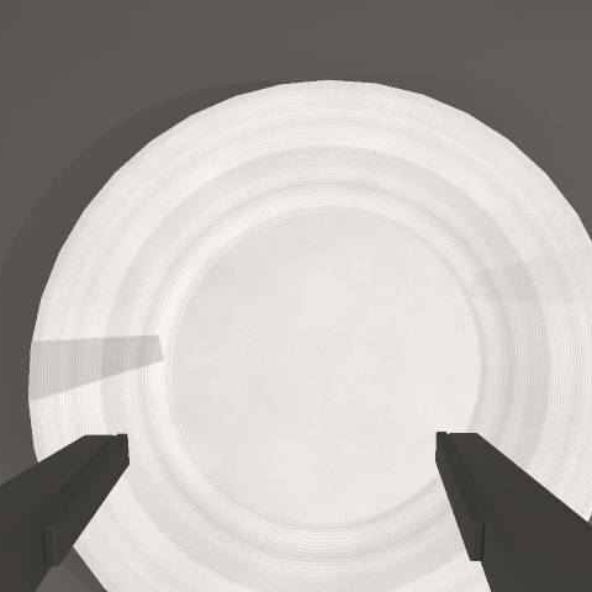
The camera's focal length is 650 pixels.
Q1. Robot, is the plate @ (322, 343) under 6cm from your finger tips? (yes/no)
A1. No

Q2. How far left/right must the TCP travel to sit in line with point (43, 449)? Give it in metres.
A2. Left: 0.080m

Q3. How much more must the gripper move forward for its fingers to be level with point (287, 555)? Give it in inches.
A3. Roughly 2.4in

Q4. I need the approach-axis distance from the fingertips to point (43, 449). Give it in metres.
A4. Roughly 0.068m

